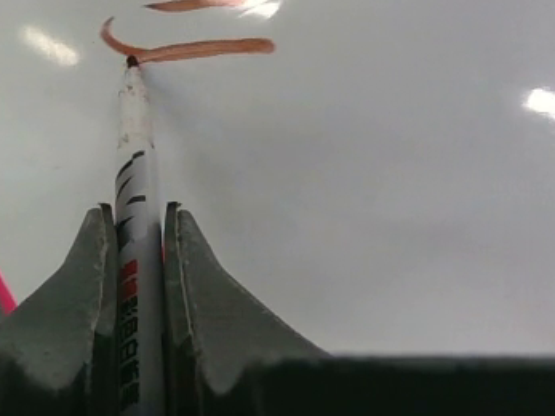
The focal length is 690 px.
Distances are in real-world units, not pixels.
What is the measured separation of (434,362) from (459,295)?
0.16 metres

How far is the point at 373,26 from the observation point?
0.539ft

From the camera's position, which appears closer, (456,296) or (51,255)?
(456,296)

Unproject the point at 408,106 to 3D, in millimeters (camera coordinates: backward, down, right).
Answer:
(-172, -25, 31)

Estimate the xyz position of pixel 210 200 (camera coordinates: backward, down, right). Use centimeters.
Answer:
(-19.7, -0.2, -2.0)

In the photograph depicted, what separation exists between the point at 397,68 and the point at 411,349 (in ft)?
0.27

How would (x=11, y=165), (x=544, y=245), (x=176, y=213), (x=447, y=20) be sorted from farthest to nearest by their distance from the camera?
(x=11, y=165) > (x=544, y=245) > (x=447, y=20) > (x=176, y=213)

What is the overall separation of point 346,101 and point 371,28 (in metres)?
0.02

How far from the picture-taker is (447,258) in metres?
0.19

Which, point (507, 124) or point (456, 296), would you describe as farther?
point (456, 296)

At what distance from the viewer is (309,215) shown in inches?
7.59

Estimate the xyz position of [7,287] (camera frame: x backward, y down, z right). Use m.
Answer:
(-0.228, 0.027, -0.092)

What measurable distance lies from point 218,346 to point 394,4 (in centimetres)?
10.9

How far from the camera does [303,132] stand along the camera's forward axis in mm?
181

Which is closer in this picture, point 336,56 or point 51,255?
point 336,56

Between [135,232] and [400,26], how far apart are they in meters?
0.08

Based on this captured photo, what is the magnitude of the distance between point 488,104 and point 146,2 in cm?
8.6

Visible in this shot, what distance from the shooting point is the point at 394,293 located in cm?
19.9

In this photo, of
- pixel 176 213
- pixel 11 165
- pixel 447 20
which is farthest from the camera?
pixel 11 165

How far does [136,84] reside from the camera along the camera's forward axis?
0.570 feet

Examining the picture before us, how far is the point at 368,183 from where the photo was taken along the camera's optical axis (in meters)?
0.18

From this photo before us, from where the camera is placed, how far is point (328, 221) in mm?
192

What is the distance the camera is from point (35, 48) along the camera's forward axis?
0.18 metres
